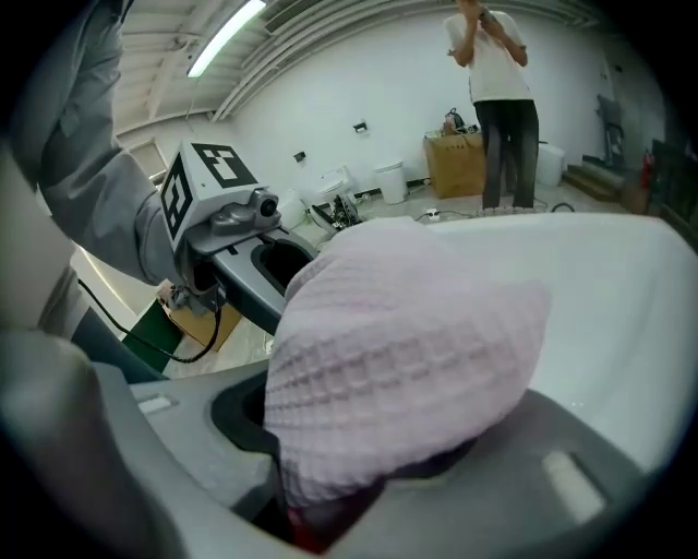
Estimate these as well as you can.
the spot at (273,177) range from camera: 2.875 meters
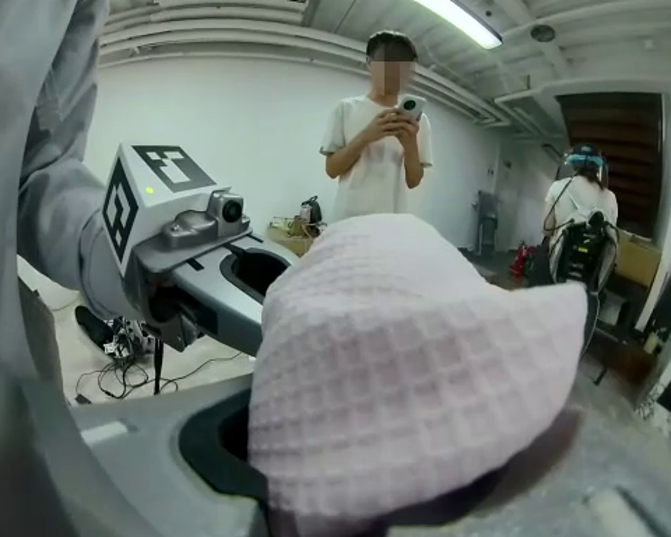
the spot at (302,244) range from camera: 1.649 meters
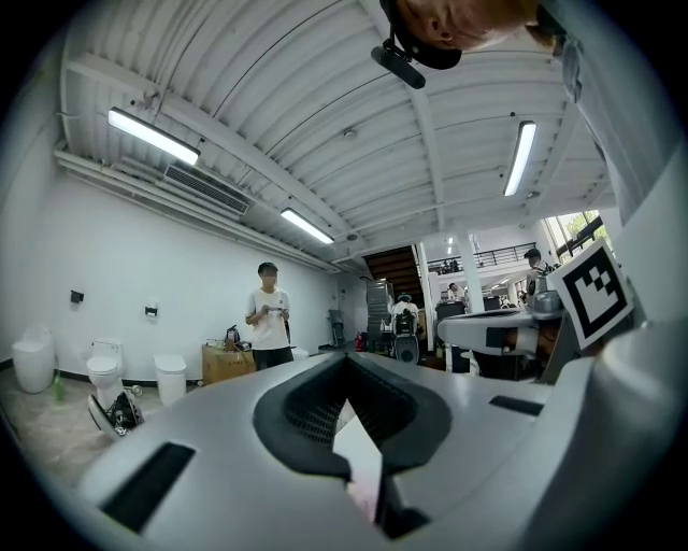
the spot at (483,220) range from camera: 2.577 meters
